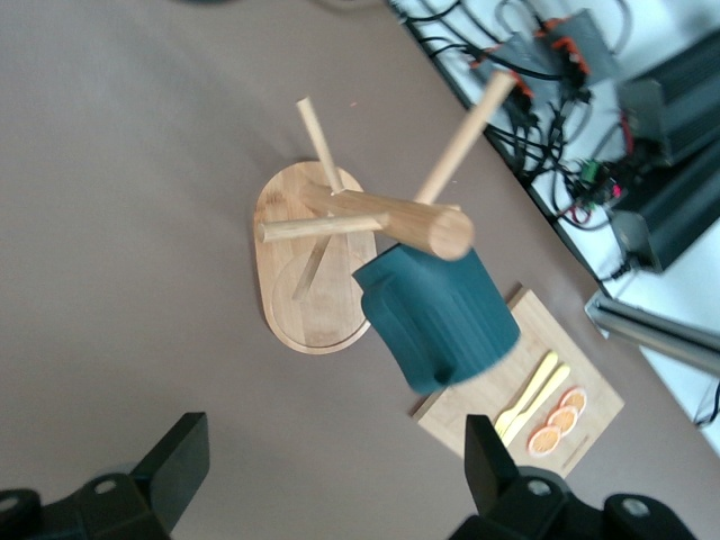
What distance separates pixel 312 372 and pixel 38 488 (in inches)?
11.81

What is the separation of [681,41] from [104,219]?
0.78 meters

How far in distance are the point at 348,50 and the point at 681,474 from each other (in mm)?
1022

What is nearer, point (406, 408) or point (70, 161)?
point (70, 161)

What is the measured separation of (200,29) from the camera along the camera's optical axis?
40.0 cm

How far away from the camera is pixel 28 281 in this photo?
397 mm

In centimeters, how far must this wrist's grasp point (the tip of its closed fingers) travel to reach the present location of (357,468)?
46.6

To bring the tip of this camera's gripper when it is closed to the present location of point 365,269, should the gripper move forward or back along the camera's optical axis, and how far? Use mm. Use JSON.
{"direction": "forward", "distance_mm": 114}

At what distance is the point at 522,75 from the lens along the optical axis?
1.602 feet

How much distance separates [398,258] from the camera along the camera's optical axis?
0.27 meters

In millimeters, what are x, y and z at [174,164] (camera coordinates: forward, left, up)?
(419, 182, 106)

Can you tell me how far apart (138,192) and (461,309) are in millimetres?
328

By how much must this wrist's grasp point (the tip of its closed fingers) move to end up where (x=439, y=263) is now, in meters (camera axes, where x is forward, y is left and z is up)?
(0.096, -0.055, 0.069)

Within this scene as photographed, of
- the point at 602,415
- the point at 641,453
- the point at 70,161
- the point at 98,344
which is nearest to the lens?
the point at 70,161

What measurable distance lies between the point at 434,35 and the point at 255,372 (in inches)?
17.03

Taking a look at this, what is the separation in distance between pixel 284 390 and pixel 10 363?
10.56 inches

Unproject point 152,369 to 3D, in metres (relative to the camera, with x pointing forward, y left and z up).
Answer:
(0.456, 0.222, -0.100)

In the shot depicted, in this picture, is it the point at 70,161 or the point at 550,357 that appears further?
the point at 550,357

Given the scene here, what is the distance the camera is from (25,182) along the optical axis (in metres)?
0.38

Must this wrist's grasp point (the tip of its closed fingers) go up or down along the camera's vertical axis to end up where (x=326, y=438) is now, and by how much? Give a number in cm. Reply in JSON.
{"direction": "down", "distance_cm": 14.6}

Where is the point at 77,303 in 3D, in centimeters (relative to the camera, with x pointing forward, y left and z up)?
(41.6, 27.5, -2.7)

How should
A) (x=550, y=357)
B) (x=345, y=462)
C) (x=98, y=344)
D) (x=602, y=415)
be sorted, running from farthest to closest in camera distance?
(x=602, y=415) > (x=550, y=357) > (x=345, y=462) > (x=98, y=344)

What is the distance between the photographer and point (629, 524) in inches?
3.58

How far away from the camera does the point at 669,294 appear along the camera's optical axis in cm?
75.0

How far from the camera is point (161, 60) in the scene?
39.5cm

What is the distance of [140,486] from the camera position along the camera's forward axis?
11.1cm

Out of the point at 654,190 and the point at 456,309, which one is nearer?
the point at 456,309
